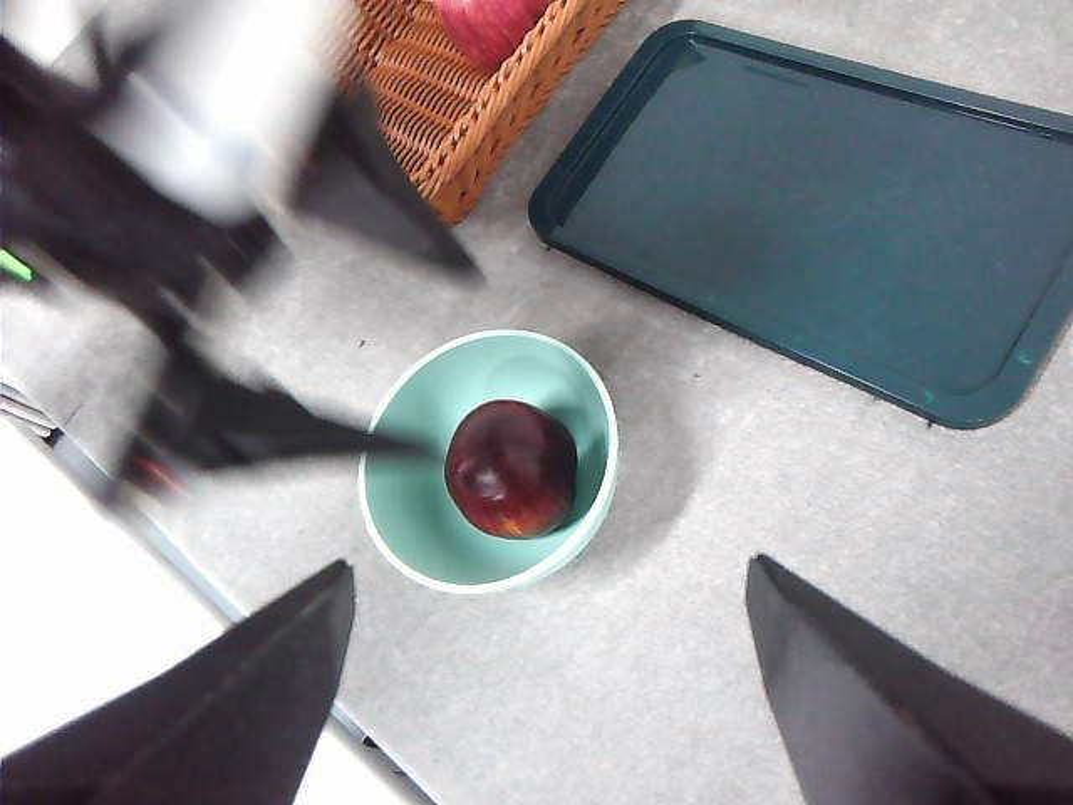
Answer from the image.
Which half of the photo, left or right, would you crop off to keep the part of the tray at (822, 202)? Left
To centre the tray at (822, 202) in a zoomed-in view, which direction should the view window pan, right or left? Right
